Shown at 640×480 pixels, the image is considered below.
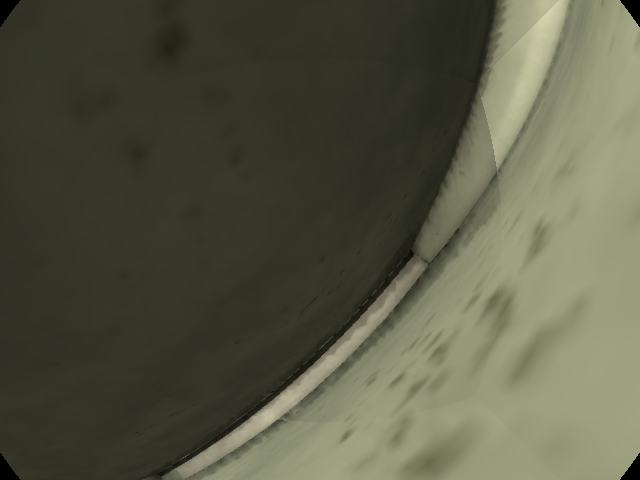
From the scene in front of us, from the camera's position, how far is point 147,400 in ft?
0.579

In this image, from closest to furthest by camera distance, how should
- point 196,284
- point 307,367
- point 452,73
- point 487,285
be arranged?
point 487,285
point 196,284
point 452,73
point 307,367

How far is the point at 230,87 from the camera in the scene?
81mm

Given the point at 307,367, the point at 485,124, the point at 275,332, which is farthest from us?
the point at 307,367

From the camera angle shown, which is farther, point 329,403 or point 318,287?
point 318,287

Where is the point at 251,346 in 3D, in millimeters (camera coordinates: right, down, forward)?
(-102, 159, 311)

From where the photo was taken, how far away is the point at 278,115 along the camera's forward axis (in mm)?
111

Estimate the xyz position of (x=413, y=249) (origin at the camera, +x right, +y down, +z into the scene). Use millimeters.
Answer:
(493, 50, 1154)

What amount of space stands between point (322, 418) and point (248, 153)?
0.783 feet

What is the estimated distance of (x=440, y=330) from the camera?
0.118 m

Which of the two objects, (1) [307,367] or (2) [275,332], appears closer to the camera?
(2) [275,332]

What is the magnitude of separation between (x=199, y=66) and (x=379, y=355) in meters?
0.312

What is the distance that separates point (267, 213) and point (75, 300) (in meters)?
0.138

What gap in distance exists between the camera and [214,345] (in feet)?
0.726

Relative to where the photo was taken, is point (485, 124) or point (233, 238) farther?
point (485, 124)

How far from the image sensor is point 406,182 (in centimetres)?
35.9

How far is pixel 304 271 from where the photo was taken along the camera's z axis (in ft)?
0.902

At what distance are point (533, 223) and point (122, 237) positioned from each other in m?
0.197

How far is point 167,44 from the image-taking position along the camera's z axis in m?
0.049

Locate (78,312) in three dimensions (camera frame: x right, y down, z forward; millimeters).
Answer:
(-135, 41, 74)

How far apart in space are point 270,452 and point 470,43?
61.8 centimetres

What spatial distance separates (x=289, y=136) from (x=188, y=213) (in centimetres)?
7.2

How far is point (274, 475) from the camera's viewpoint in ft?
0.315
